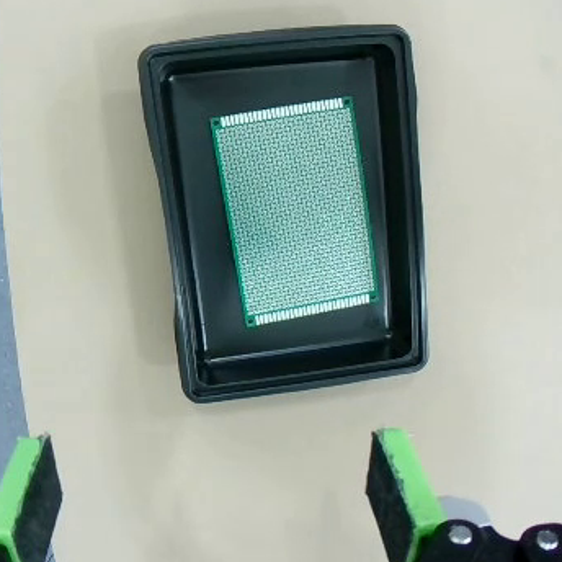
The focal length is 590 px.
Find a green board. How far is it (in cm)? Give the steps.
Position in the image: (286, 159)
Edges: (280, 106), (315, 312)
Apparent size = sqrt((315 - 280)**2 + (312 - 106)**2) = 209 px
True size ~ 11.9 cm
Depth = focal length * true size / apparent size = 590 * 11.9 / 209 = 33.6 cm
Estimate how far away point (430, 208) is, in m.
0.331
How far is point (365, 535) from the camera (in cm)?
37.8
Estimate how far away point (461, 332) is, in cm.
34.9
